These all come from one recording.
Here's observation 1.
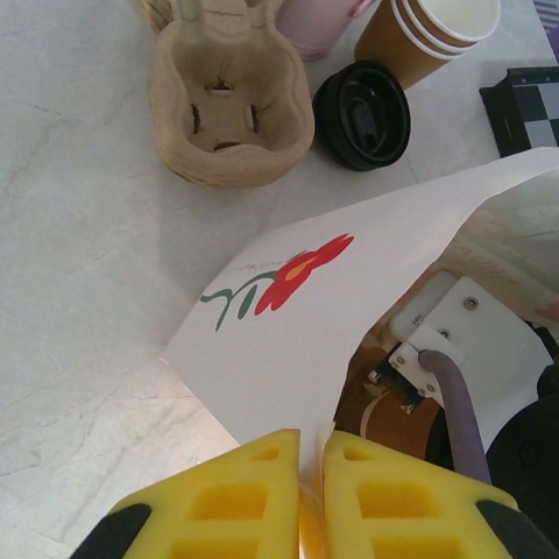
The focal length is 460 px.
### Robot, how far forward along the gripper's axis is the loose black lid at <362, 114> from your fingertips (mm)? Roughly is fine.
Looks like 366 mm.

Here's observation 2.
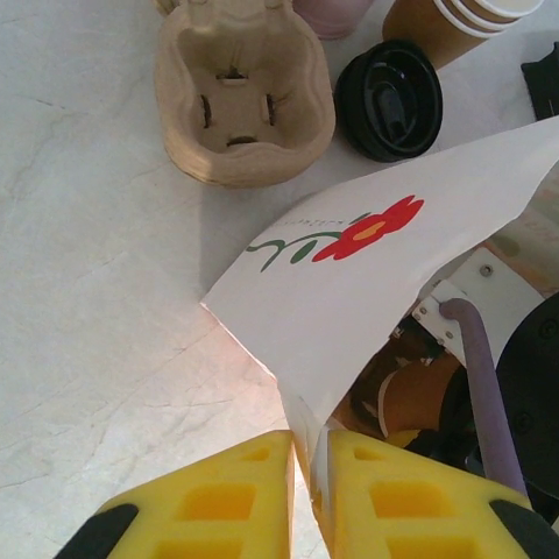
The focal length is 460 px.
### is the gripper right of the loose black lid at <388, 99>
Nope

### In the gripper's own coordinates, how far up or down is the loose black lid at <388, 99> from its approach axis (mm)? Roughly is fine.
That's 42 mm up, gripper frame.

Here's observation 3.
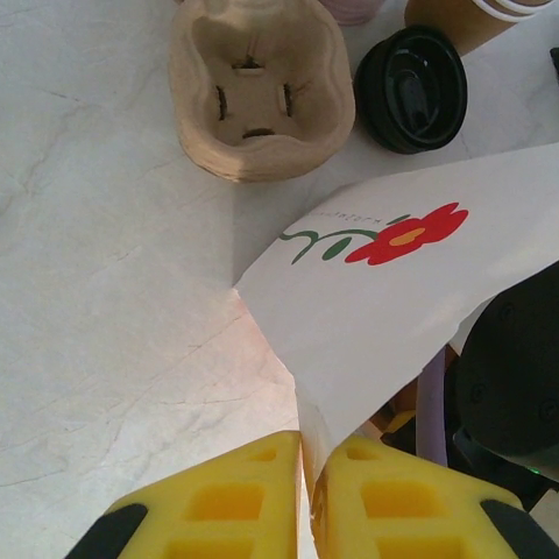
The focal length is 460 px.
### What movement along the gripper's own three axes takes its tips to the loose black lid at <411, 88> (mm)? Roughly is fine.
You'd move 83 mm right, 52 mm up and 322 mm forward.

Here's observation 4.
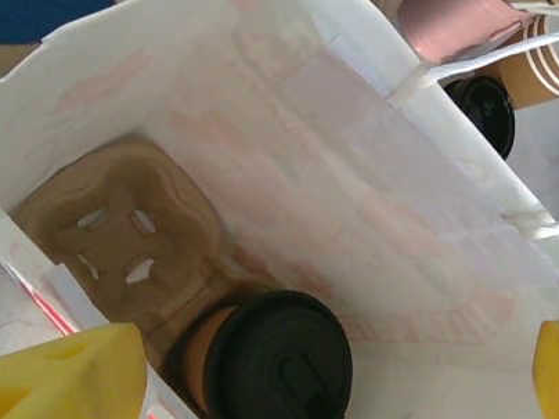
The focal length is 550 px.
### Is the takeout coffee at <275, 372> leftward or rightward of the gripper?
For the takeout coffee at <275, 372>, it's left.

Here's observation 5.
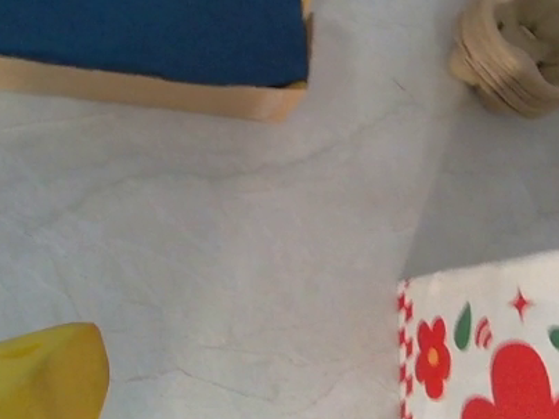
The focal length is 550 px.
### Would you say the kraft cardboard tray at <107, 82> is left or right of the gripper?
The kraft cardboard tray at <107, 82>? left.

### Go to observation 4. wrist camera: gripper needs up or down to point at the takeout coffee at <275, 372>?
Direction: down.

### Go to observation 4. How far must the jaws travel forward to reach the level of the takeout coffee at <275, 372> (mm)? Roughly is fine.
About 136 mm.

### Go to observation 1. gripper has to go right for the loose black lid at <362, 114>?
Yep

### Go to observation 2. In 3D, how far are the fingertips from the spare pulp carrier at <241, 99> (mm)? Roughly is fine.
Something like 274 mm.

